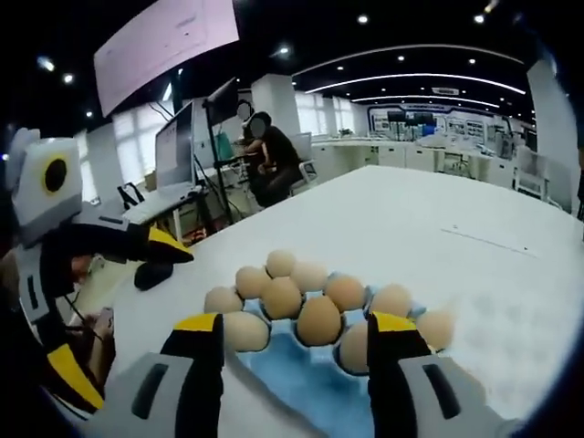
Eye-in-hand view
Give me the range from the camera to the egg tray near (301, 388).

10.8 cm

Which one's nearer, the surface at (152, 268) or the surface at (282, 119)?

The surface at (152, 268)

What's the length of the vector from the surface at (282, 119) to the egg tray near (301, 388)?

455.2 cm

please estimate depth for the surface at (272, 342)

14.9 cm

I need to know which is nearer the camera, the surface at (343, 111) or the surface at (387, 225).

The surface at (387, 225)

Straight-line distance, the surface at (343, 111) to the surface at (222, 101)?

567.2 cm

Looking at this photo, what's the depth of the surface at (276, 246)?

36.8 cm

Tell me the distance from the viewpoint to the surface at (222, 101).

128.4 cm

